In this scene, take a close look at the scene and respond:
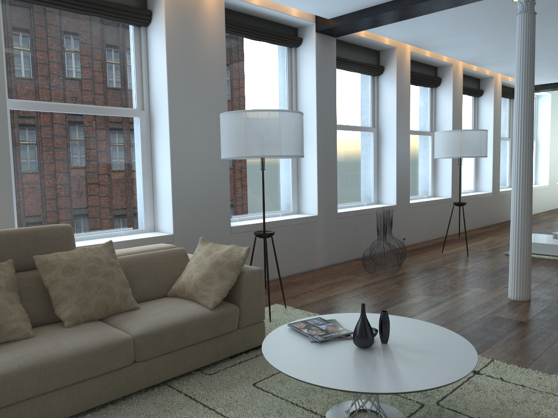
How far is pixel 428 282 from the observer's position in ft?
17.2

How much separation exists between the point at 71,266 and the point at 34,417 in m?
0.88

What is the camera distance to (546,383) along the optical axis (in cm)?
276

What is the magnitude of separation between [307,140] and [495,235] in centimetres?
443

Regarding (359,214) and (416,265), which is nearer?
(416,265)

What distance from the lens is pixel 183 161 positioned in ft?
15.0

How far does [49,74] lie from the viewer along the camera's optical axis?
159 inches

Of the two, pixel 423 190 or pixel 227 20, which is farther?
pixel 423 190

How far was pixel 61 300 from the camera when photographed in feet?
9.20

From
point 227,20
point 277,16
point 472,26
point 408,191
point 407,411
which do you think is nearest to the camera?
point 407,411

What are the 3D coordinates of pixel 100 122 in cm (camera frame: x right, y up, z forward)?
(-160, 77, 432)

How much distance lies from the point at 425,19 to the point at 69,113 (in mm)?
4154

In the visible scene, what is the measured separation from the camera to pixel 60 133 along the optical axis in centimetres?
408

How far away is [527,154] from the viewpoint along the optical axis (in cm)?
437

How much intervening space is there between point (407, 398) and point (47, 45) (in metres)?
3.80

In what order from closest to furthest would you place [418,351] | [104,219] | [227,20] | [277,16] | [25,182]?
[418,351] < [25,182] < [104,219] < [227,20] < [277,16]

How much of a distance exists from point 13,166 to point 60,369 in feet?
6.91

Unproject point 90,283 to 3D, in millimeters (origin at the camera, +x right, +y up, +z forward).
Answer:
(-1132, -446, 2896)

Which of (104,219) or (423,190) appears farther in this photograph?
(423,190)

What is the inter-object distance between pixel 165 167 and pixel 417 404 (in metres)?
3.03

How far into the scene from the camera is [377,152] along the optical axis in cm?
745

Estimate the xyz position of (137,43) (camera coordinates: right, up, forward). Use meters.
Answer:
(-1.34, 1.57, 4.57)

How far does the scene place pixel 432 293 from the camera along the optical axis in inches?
189
